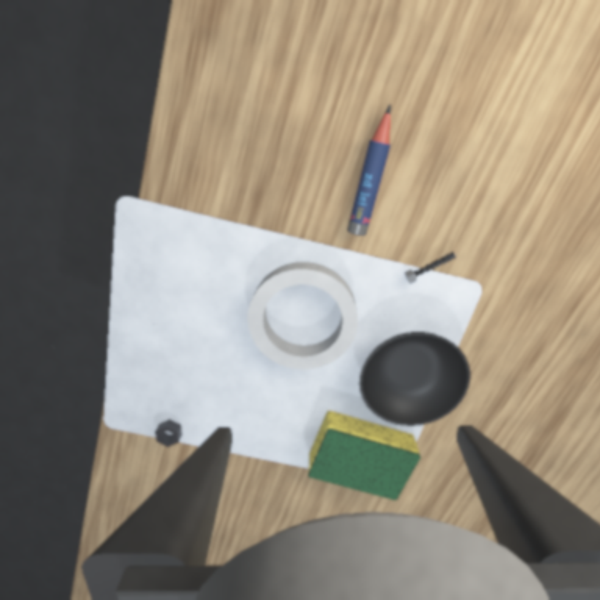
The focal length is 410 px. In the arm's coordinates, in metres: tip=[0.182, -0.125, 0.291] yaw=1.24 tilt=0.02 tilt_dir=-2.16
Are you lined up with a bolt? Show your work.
Bolt: pixel (428, 267)
Where the gripper would land: (329, 238)
Offset right in the picture ~ 0.092 m
Offset up in the picture ~ -0.025 m
Picture right, in the arm's axes = (cos(yaw), sin(yaw)) = (cos(1.24), sin(1.24)) = (0.325, 0.946)
Picture up, in the arm's axes = (-sin(yaw), cos(yaw)) = (-0.946, 0.325)
Move = offset right * picture right + offset up * picture up = 0.092 * (0.325, 0.946) + (-0.025) * (-0.946, 0.325) = (0.054, 0.079) m
Goal = tip + move = (0.182, -0.125) + (0.054, 0.079) = (0.236, -0.046) m
Length of the move = sqrt(0.054**2 + 0.079**2) = 0.096 m
Lined up (within 0.02 m)? 0.096 >= 0.02, so no
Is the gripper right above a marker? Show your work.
Marker: pixel (371, 177)
Where the gripper would land: (329, 238)
Offset right in the picture ~ 0.034 m
Offset up in the picture ~ 0.057 m
Picture right, in the arm's axes = (cos(yaw), sin(yaw)) = (cos(1.24), sin(1.24)) = (0.325, 0.946)
Picture up, in the arm's axes = (-sin(yaw), cos(yaw)) = (-0.946, 0.325)
Move = offset right * picture right + offset up * picture up = 0.034 * (0.325, 0.946) + 0.057 * (-0.946, 0.325) = (-0.043, 0.051) m
Goal = tip + move = (0.182, -0.125) + (-0.043, 0.051) = (0.139, -0.074) m
Length of the move = sqrt((-0.043)**2 + 0.051**2) = 0.067 m
Lined up (within 0.02 m)? 0.067 >= 0.02, so no
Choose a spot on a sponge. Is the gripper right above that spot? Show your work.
Sponge: pixel (363, 455)
Where the gripper would land: (329, 238)
Offset right in the picture ~ 0.038 m
Offset up in the picture ~ -0.224 m
Picture right, in the arm's axes = (cos(yaw), sin(yaw)) = (cos(1.24), sin(1.24)) = (0.325, 0.946)
Picture up, in the arm's axes = (-sin(yaw), cos(yaw)) = (-0.946, 0.325)
Move = offset right * picture right + offset up * picture up = 0.038 * (0.325, 0.946) + (-0.224) * (-0.946, 0.325) = (0.224, -0.037) m
Goal = tip + move = (0.182, -0.125) + (0.224, -0.037) = (0.406, -0.162) m
Length of the move = sqrt(0.224**2 + (-0.037)**2) = 0.227 m
Lined up (within 0.02 m)? 0.227 >= 0.02, so no
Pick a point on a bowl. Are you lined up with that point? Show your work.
Bowl: pixel (414, 378)
Where the gripper would land: (329, 238)
Offset right in the picture ~ 0.092 m
Offset up in the picture ~ -0.150 m
Picture right, in the arm's axes = (cos(yaw), sin(yaw)) = (cos(1.24), sin(1.24)) = (0.325, 0.946)
Picture up, in the arm's axes = (-sin(yaw), cos(yaw)) = (-0.946, 0.325)
Move = offset right * picture right + offset up * picture up = 0.092 * (0.325, 0.946) + (-0.150) * (-0.946, 0.325) = (0.172, 0.038) m
Goal = tip + move = (0.182, -0.125) + (0.172, 0.038) = (0.354, -0.087) m
Length of the move = sqrt(0.172**2 + 0.038**2) = 0.176 m
Lined up (within 0.02 m)? 0.176 >= 0.02, so no
